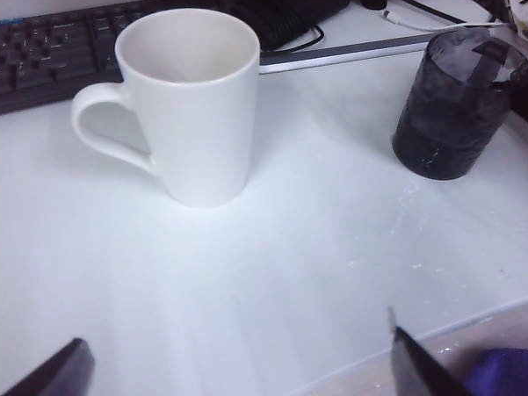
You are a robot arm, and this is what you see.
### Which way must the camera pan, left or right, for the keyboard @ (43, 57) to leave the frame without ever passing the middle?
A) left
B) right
B)

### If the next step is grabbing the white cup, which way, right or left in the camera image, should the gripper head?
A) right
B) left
B)

